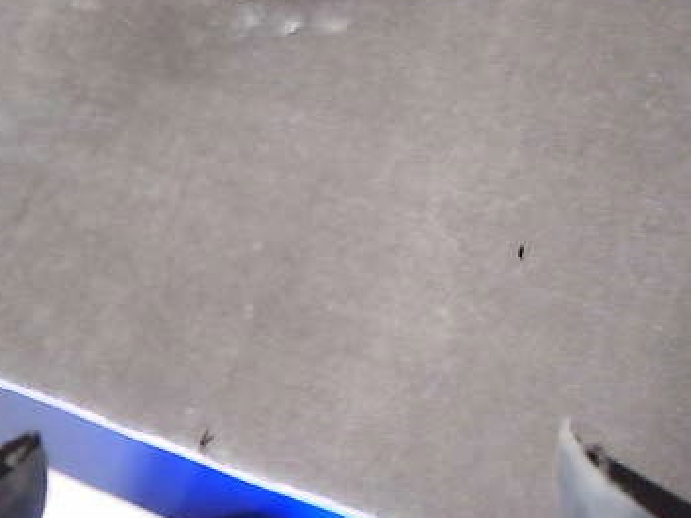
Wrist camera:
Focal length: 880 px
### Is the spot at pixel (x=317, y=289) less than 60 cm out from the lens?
yep

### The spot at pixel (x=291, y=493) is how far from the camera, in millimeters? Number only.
370

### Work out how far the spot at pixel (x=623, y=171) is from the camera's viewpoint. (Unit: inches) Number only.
15.3

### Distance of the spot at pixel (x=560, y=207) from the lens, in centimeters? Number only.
39.1

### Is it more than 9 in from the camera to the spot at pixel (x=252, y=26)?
yep

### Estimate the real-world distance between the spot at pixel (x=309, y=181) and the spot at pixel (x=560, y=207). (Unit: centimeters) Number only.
11.8

